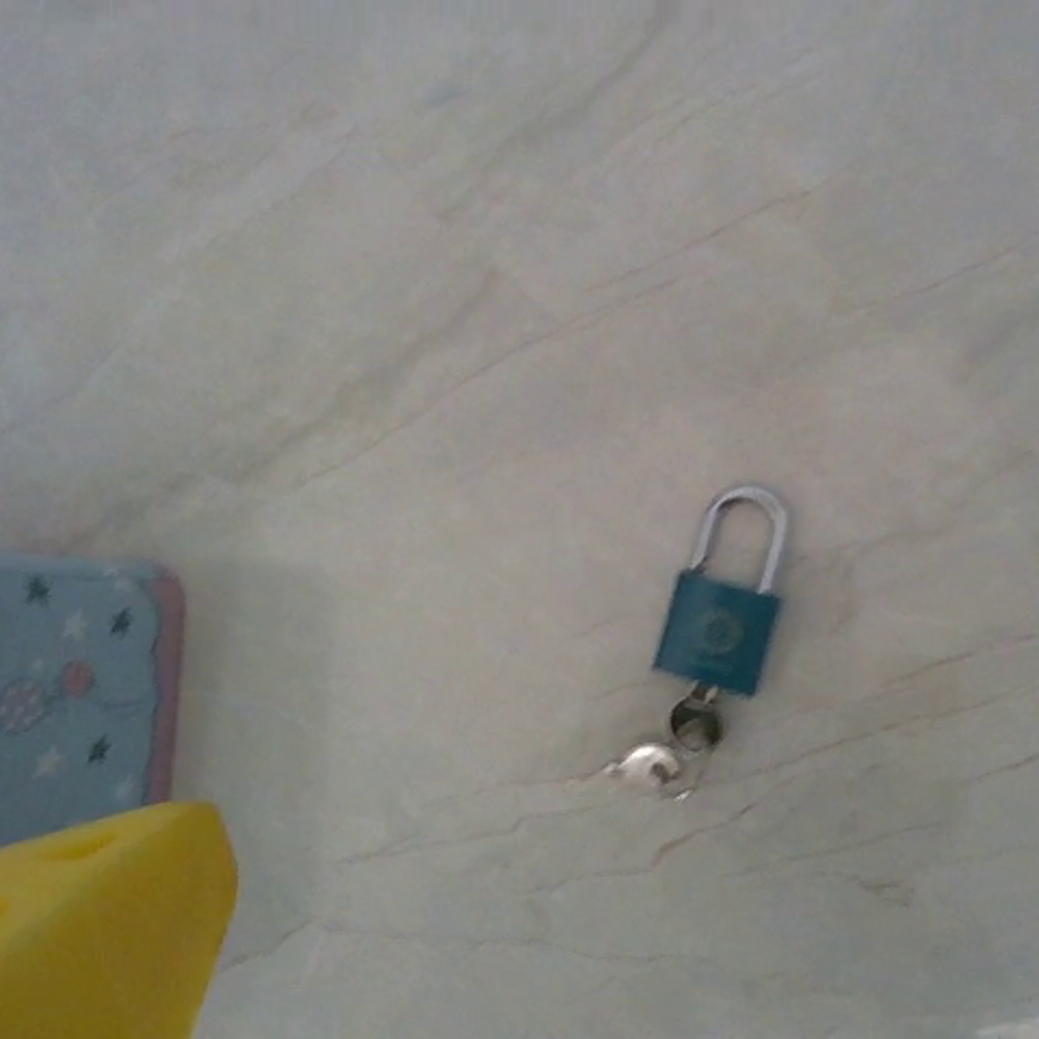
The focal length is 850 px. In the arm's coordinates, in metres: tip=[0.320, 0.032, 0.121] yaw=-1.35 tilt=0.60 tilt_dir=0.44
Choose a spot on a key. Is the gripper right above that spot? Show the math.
Key: pixel (656, 767)
Where the gripper would land: (721, 729)
Offset right in the picture ≈ -0.016 m
Offset up in the picture ≈ -0.010 m
Picture right, in the arm's axes = (cos(yaw), sin(yaw)) = (cos(-1.35), sin(-1.35)) = (0.219, -0.976)
Picture up, in the arm's axes = (-sin(yaw), cos(yaw)) = (0.976, 0.219)
Move = offset right · picture right + offset up · picture up = -0.016 · (0.219, -0.976) + (-0.010) · (0.976, 0.219) = (-0.013, 0.013) m
New position = tip + move = (0.320, 0.032) + (-0.013, 0.013) = (0.307, 0.045) m
Distance to move = √((-0.013)² + 0.013²) = 0.018 m
Lined up (within 0.02 m)? 0.018 < 0.02, so yes
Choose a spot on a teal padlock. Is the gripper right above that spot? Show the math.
Teal padlock: pixel (717, 626)
Where the gripper would land: (721, 729)
Offset right in the picture ≈ 0.000 m
Offset up in the picture ≈ 0.024 m
Picture right, in the arm's axes = (cos(yaw), sin(yaw)) = (cos(-1.35), sin(-1.35)) = (0.219, -0.976)
Picture up, in the arm's axes = (-sin(yaw), cos(yaw)) = (0.976, 0.219)
Move = offset right · picture right + offset up · picture up = 0.000 · (0.219, -0.976) + 0.024 · (0.976, 0.219) = (0.023, 0.005) m
New position = tip + move = (0.320, 0.032) + (0.023, 0.005) = (0.343, 0.037) m
Distance to move = √(0.023² + 0.005²) = 0.024 m
Lined up (within 0.02 m)? 0.024 ≥ 0.02, so no
